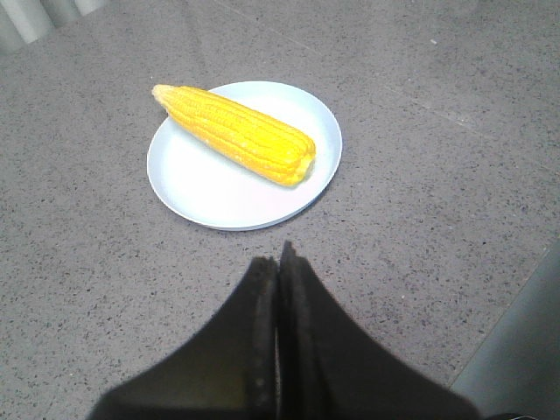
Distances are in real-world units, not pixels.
the point at (x=417, y=304) to the point at (x=266, y=38) dist	14.8 inches
the point at (x=66, y=233) to the point at (x=256, y=179) dist	7.0 inches
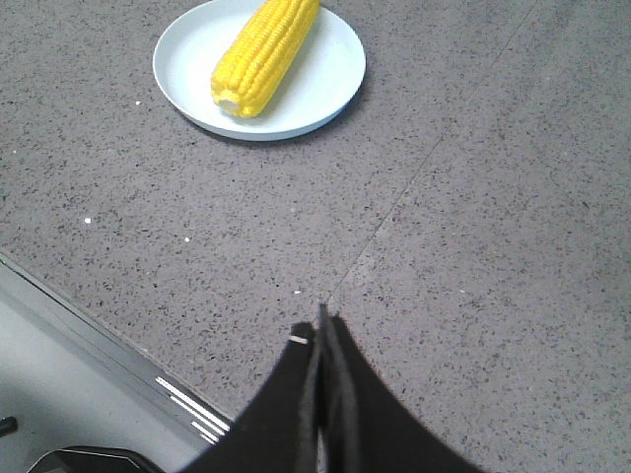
the point at (x=214, y=211) to the point at (x=48, y=33) dist	10.5 inches
the point at (x=277, y=406) to the point at (x=111, y=69) dist	17.2 inches
